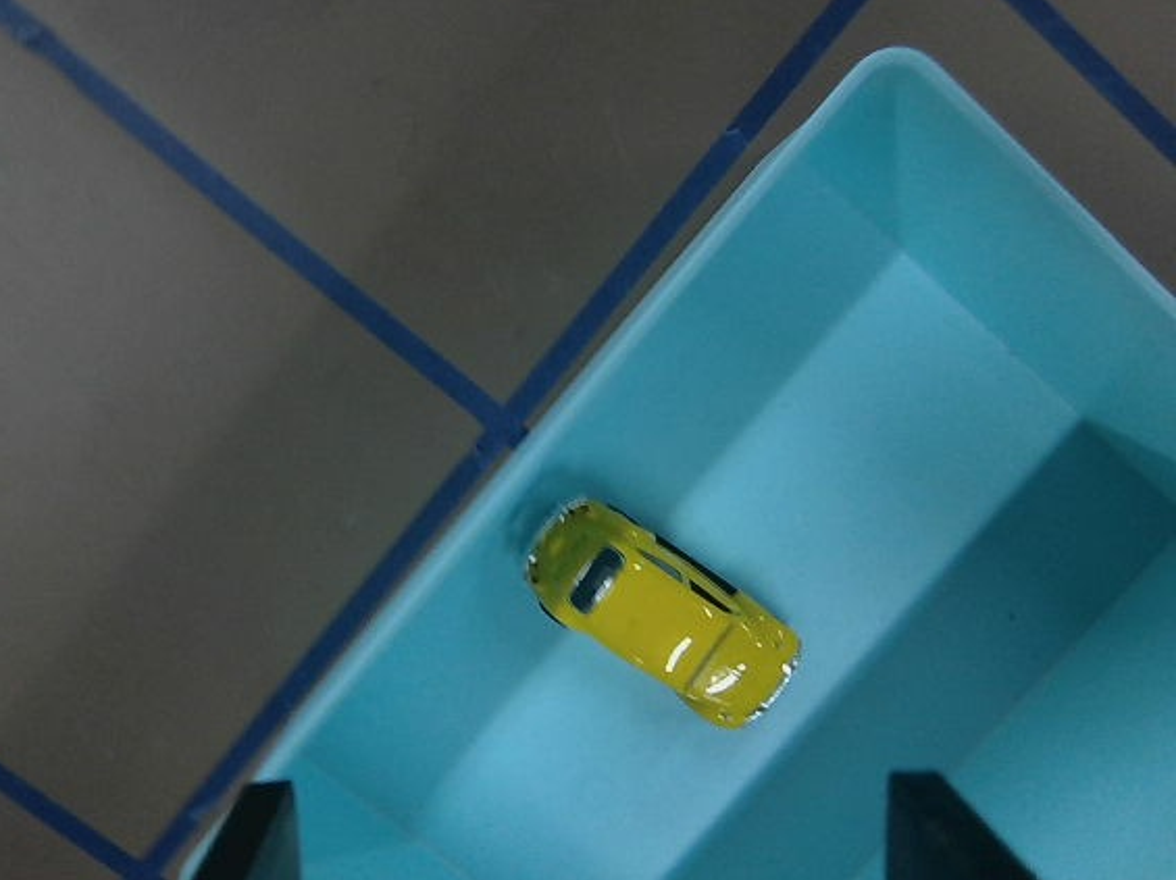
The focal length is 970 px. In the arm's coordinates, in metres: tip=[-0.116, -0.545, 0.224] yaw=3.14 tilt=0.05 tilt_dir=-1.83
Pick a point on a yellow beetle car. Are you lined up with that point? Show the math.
Yellow beetle car: at (619, 583)
Going straight down, the gripper lands at: (542, 569)
Error right in the image ≈ 0.027 m
Error up in the image ≈ -0.004 m
Image right, in the arm's axes = (cos(yaw), sin(yaw)) = (cos(3.14), sin(3.14)) = (-1.000, 0.002)
Image up, in the arm's axes = (-sin(yaw), cos(yaw)) = (-0.002, -1.000)
Move = error right * image right + error up * image up = 0.027 * (-1.000, 0.002) + (-0.004) * (-0.002, -1.000) = (-0.027, 0.004) m
Target = tip + move = (-0.116, -0.545) + (-0.027, 0.004) = (-0.143, -0.541) m
Length of the move = sqrt((-0.027)^2 + 0.004^2) = 0.027 m
Lined up (within 0.02 m)? 0.027 >= 0.02, so no
